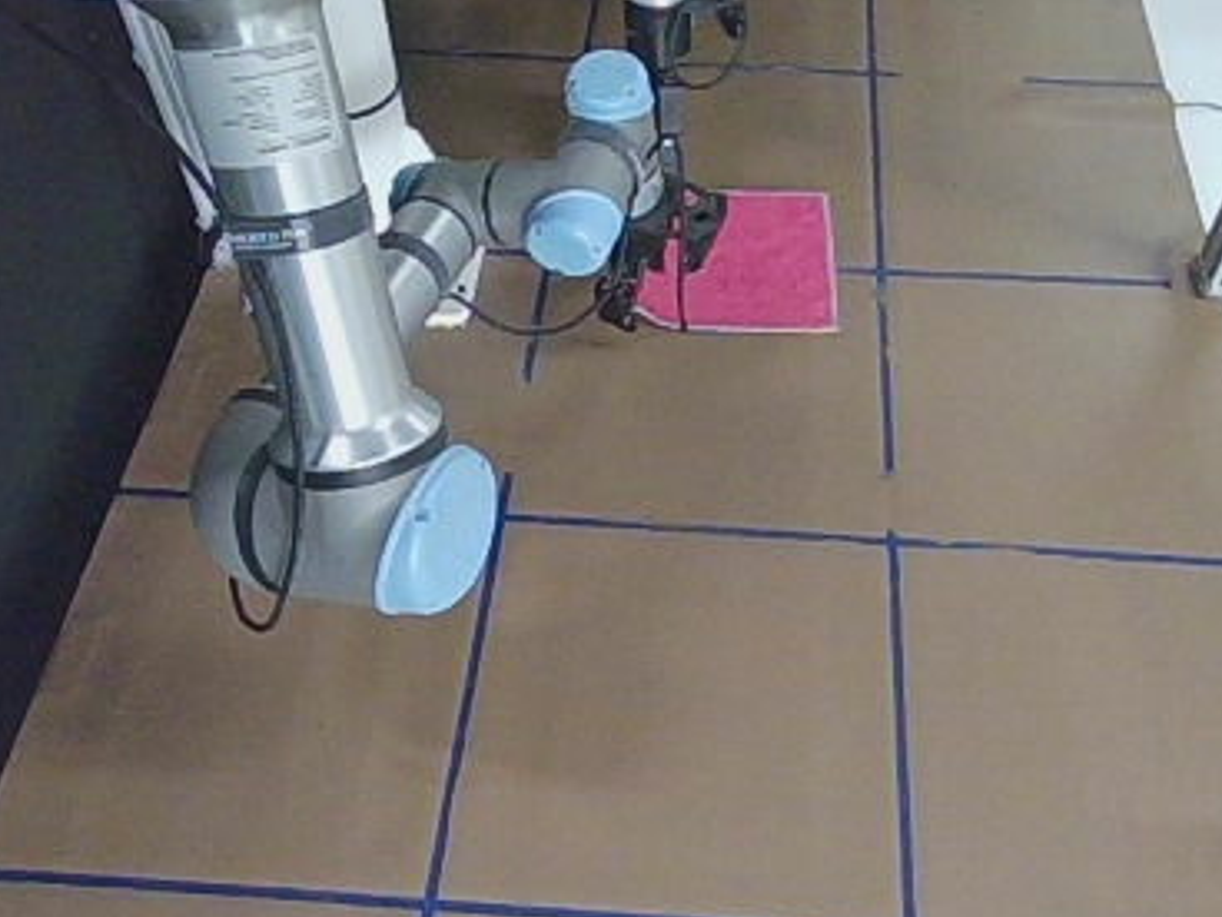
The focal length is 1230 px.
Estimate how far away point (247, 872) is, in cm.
104.1
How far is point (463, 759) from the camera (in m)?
1.102
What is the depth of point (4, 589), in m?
1.249
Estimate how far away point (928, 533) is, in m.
1.250
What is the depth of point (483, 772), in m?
1.095
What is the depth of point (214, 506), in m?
0.850
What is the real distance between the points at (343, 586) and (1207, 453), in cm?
93.7
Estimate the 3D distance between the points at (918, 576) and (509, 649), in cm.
40.8
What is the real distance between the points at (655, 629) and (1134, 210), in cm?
85.9
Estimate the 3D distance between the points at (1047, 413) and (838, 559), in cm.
31.6
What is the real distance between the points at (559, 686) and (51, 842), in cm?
45.8
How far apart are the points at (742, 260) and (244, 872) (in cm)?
88.3
